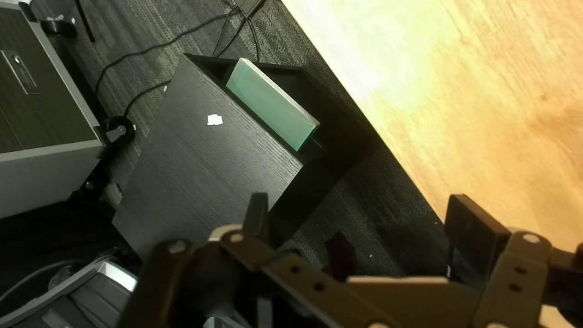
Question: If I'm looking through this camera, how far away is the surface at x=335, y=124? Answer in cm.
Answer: About 83.5 cm

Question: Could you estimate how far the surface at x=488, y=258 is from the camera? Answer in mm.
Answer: About 128 mm

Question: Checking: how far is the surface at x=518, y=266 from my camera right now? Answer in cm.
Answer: About 9.3 cm

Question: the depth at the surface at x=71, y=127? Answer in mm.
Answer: About 1245 mm

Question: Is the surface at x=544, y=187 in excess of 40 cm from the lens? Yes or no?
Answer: No

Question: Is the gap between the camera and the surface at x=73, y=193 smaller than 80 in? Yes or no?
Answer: Yes

